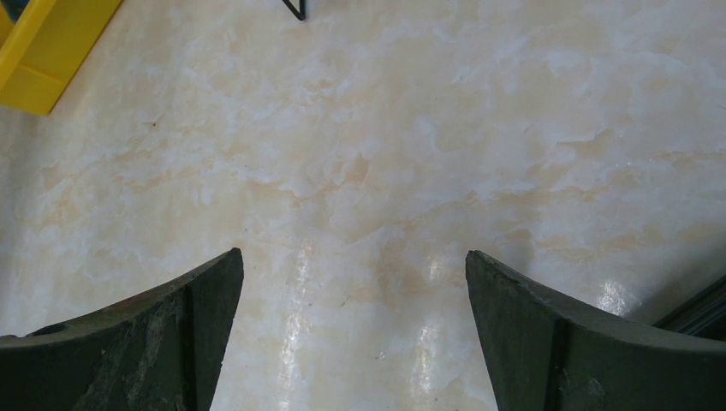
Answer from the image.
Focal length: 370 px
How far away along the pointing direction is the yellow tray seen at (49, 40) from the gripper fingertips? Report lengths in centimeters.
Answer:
27.5 centimeters
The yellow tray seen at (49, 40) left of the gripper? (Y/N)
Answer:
Y
